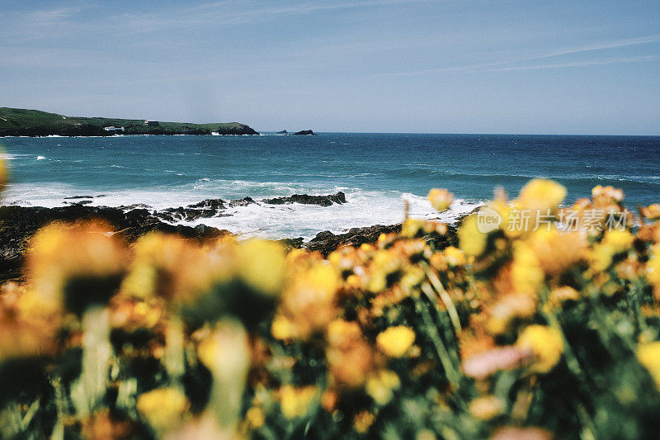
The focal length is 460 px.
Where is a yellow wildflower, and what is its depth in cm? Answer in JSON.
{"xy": [75, 263], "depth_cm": 16.2}
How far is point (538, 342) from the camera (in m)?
0.147
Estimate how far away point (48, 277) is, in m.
0.163
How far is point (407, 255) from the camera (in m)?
0.224
